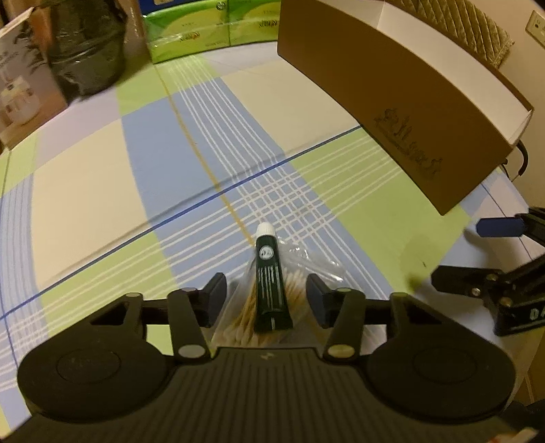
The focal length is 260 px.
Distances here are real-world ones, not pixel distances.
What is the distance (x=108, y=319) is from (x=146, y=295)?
11.9 centimetres

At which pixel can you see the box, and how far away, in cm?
(409, 112), 21.3 cm

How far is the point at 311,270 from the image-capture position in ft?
0.660

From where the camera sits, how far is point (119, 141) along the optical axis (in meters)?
0.251

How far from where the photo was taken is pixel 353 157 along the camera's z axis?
26.3 centimetres

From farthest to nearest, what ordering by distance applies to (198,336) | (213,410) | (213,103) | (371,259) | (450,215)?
(213,103) → (450,215) → (371,259) → (198,336) → (213,410)

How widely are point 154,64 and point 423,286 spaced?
1.552 feet

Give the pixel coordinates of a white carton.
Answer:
(18, 85)

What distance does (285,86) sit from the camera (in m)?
0.311

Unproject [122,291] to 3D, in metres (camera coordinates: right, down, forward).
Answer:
(-0.125, 0.059, 0.181)

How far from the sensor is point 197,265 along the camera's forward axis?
0.199 m

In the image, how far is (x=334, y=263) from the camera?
20.7 cm

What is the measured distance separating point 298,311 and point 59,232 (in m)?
0.244

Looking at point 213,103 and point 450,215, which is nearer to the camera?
point 450,215

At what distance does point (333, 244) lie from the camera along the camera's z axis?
215mm

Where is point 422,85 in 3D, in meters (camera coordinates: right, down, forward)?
(0.139, -0.124, 0.181)

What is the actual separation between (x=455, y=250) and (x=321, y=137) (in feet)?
0.633

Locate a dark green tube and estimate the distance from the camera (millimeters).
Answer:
(270, 273), 163 millimeters

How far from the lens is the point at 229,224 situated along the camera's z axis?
0.217 meters

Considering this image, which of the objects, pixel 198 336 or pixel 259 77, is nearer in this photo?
pixel 198 336
